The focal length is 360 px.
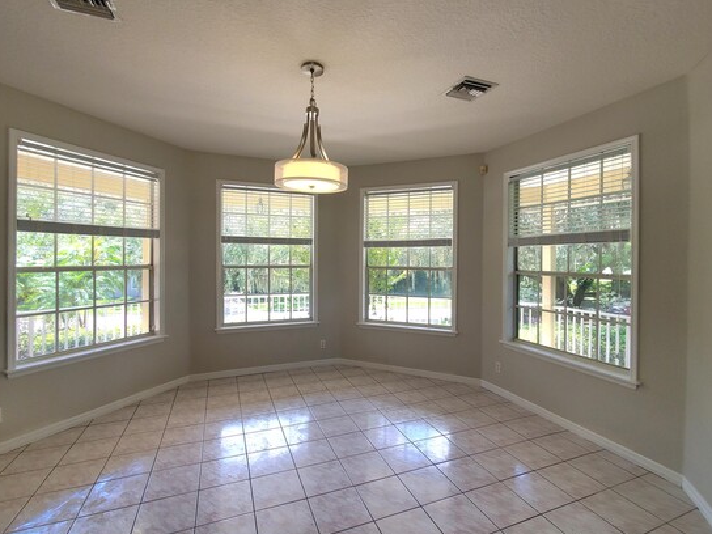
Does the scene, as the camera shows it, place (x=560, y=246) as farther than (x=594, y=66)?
Yes

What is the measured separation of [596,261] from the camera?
2.90 metres

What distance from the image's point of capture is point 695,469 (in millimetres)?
2207

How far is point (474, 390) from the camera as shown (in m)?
4.07

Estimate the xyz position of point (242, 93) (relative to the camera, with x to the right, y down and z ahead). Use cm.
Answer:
(-85, -131, 273)

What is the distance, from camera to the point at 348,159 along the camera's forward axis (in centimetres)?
446

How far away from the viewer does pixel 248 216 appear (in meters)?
4.53

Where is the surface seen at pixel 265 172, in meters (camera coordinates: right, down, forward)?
(-1.12, -1.19, 4.54)

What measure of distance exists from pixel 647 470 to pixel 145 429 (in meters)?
3.86

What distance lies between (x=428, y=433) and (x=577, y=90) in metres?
2.90

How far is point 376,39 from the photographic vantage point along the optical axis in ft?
6.51

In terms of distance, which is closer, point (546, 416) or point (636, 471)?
point (636, 471)

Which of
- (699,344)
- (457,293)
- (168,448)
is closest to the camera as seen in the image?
(699,344)

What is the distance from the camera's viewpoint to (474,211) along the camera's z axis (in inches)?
163

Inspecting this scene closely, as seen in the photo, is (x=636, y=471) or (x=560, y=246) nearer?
(x=636, y=471)

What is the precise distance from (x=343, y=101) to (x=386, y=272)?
2.40 m

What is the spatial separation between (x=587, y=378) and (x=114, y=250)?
4393 millimetres

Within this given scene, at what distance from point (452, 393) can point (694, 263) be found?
250cm

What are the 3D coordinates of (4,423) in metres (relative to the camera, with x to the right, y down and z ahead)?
(-2.58, 1.15, 2.82)

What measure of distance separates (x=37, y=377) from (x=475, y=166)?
453 centimetres

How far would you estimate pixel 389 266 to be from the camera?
4668 mm

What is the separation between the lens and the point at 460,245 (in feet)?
13.8

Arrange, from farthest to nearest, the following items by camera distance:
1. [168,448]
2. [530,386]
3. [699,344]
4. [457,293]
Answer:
1. [457,293]
2. [530,386]
3. [168,448]
4. [699,344]
